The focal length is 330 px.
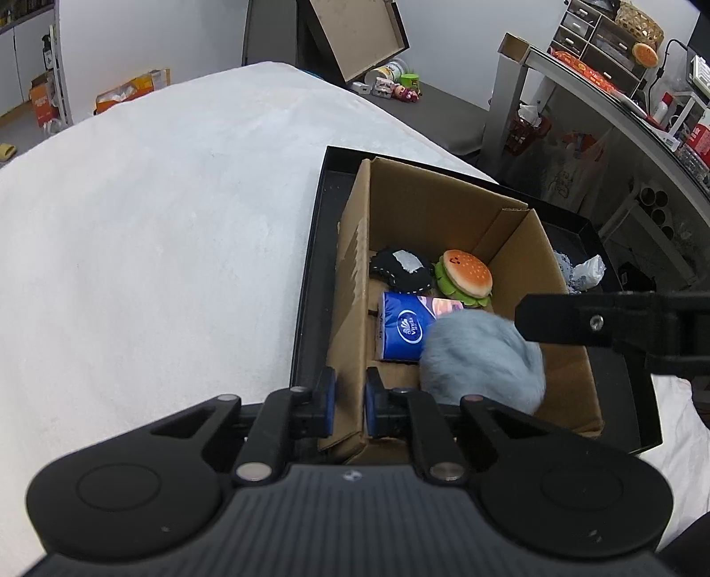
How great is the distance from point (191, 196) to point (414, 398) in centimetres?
31.9

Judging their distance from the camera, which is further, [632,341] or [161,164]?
[161,164]

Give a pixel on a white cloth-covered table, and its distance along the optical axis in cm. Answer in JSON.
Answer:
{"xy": [155, 222], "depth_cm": 28.3}

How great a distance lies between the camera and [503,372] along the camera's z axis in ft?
0.492

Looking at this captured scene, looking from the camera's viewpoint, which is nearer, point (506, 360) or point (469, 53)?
point (506, 360)

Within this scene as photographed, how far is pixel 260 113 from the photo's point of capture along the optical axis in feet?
1.464

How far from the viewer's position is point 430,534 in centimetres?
4.2

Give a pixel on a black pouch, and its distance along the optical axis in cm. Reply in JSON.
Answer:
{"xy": [400, 269], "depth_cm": 27.0}

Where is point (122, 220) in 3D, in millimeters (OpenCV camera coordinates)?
(-236, -78, 276)

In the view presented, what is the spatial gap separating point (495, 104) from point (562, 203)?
0.323 metres

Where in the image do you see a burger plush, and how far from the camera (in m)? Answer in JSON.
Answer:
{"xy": [466, 278], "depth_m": 0.263}

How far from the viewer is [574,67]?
1.316 feet

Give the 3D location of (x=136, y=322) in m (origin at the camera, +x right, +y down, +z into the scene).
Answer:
(-0.169, 0.021, 0.221)

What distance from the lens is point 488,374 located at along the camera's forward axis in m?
0.151

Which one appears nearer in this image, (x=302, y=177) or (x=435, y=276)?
(x=435, y=276)

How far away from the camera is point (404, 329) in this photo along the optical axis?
0.236 metres

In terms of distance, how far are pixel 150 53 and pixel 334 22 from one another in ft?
3.242

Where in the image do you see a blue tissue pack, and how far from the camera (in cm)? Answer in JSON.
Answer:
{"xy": [406, 331], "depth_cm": 23.6}

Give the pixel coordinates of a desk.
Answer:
[620, 117]

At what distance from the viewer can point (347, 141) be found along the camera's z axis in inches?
17.13

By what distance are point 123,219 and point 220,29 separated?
58.53 inches

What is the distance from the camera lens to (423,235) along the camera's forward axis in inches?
11.24

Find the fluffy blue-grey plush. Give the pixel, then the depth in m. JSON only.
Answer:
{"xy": [484, 360], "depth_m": 0.154}
